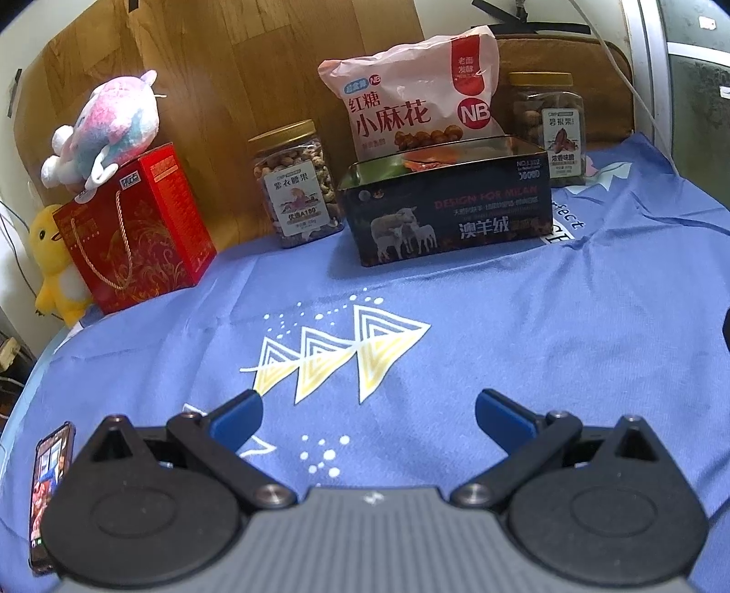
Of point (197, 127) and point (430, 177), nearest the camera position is point (430, 177).
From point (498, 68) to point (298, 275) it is 36.2 centimetres.
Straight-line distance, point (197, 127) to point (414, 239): 36.4 centimetres.
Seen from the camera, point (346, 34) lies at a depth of 33.6 centimetres.
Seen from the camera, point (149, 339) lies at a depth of 29.9 centimetres.
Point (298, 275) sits 34.2 centimetres from the camera.
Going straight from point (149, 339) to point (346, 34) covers 44.6 centimetres.
